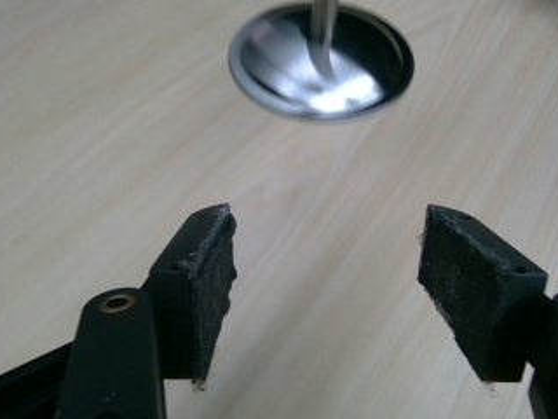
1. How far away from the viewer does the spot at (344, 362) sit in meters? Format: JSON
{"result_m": 0.187}
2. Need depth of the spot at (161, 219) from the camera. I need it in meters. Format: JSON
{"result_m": 0.230}
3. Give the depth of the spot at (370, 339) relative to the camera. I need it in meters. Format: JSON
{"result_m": 0.193}
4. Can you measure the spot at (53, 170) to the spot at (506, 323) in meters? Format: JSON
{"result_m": 0.265}
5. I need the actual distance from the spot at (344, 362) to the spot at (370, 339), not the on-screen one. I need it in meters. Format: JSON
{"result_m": 0.018}
